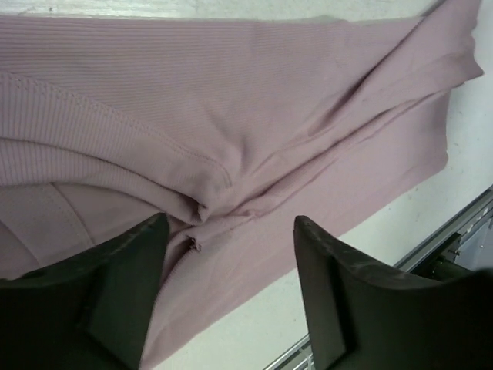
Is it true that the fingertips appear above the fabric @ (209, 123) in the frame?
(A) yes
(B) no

(B)

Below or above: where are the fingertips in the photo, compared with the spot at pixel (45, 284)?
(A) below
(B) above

(B)

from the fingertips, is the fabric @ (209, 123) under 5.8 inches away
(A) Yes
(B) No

(A)

